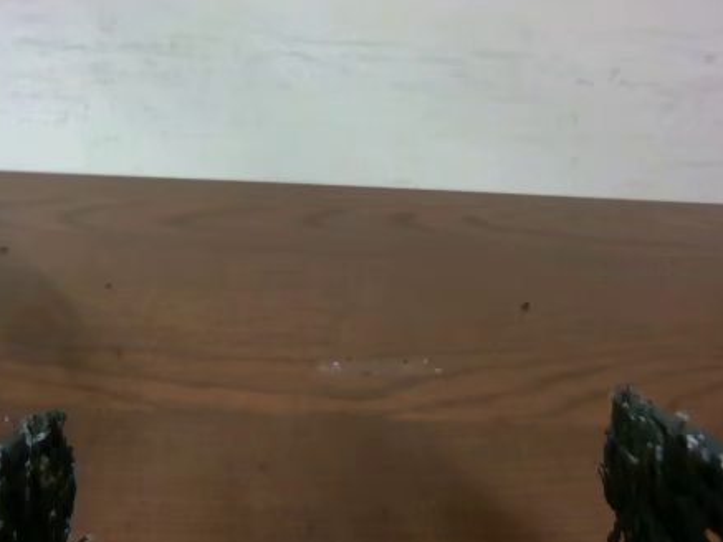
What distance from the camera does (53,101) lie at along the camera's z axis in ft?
1.758

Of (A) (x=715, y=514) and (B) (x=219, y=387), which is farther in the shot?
(B) (x=219, y=387)

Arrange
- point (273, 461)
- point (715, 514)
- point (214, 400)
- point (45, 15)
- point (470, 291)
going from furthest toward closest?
1. point (45, 15)
2. point (470, 291)
3. point (214, 400)
4. point (273, 461)
5. point (715, 514)

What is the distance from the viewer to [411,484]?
0.927ft

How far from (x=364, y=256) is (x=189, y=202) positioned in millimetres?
199

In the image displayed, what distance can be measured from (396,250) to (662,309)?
21.9 centimetres

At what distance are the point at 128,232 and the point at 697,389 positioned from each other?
46.4 cm

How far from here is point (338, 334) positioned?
1.250 ft

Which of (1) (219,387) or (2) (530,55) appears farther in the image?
(2) (530,55)

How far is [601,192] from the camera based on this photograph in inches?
24.57

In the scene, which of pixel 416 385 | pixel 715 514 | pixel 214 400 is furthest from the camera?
pixel 416 385

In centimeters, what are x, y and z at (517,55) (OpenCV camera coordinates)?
(15.4, -21.5, 54.3)

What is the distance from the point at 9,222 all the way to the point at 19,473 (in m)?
0.494

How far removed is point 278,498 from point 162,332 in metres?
0.155

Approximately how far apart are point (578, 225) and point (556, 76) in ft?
0.502

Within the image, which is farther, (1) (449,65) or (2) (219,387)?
(1) (449,65)

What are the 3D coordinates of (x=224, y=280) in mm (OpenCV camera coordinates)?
(-112, 7, 428)

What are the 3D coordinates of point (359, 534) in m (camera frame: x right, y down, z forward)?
(-0.001, 0.126, 0.257)

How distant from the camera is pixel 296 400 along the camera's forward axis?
32.6 centimetres

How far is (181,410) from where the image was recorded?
31.0 centimetres

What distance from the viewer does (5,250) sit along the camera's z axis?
43.9cm

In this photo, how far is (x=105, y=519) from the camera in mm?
249

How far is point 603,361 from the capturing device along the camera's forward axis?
1.250 feet
